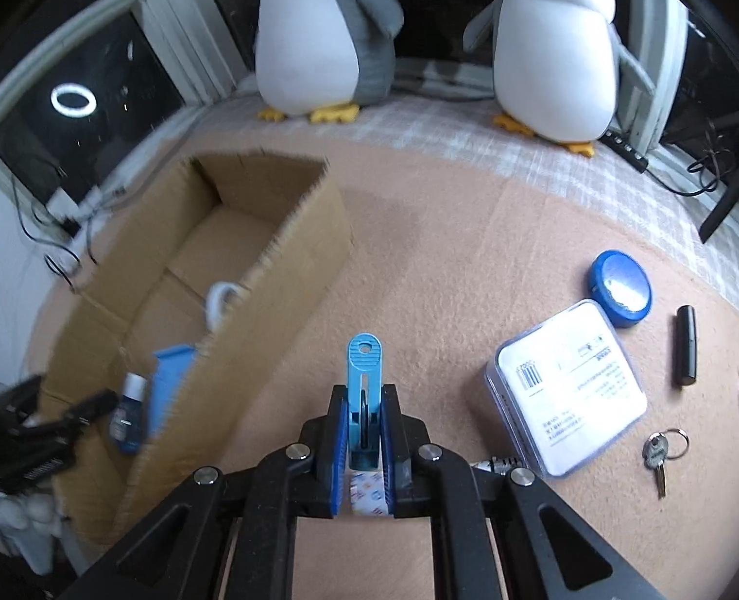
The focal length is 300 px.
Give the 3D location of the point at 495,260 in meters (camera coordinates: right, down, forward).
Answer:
(0.078, -0.025, 0.173)

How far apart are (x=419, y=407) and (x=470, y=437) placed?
0.100 ft

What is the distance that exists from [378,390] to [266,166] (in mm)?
154

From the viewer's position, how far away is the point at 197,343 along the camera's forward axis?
0.593 feet

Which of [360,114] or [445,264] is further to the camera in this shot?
[360,114]

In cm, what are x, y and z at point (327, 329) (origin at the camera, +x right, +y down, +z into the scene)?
(-2.4, 1.7, 17.2)

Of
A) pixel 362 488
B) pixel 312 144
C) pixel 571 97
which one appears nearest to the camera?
pixel 362 488

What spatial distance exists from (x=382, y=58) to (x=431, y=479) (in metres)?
0.363

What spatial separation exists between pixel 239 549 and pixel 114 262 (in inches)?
9.63

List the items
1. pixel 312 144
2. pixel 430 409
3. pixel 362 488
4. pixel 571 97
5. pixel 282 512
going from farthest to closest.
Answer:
pixel 312 144 → pixel 571 97 → pixel 430 409 → pixel 362 488 → pixel 282 512

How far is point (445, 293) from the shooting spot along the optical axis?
0.169 meters

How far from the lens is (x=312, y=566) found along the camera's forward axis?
108 mm

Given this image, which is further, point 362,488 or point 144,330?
point 144,330

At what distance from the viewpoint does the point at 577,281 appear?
156 mm

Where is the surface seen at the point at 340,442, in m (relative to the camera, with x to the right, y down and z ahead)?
(-0.009, 0.042, 0.081)

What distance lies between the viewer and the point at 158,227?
0.674 ft

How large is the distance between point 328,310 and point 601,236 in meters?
0.200

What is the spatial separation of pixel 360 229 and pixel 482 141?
5.99 inches

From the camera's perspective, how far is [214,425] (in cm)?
12.7

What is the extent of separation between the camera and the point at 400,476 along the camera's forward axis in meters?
0.068

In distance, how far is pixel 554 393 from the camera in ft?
0.358

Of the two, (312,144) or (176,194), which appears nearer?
(176,194)

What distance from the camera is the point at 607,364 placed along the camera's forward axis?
0.108 metres
